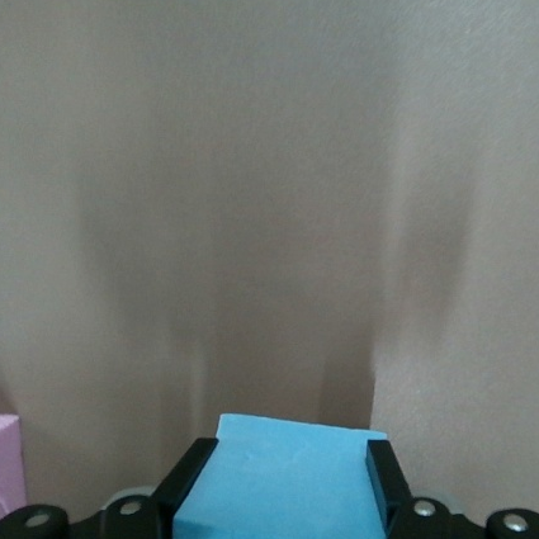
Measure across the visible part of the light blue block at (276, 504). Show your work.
True span ≈ 4.8 cm
Edge pixels: (184, 504), (375, 506)
Apparent span = √((375 - 184)² + (506 - 504)²) = 191 px
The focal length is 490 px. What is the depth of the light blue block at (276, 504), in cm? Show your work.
Distance = focal length · true span / apparent span = 490 · 4.8 / 191 = 12.3 cm
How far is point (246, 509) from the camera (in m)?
0.122
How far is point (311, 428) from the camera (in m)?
0.162
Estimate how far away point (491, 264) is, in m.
0.181
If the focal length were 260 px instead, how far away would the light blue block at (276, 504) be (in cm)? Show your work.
Distance = focal length · true span / apparent span = 260 · 4.8 / 191 = 6.5 cm
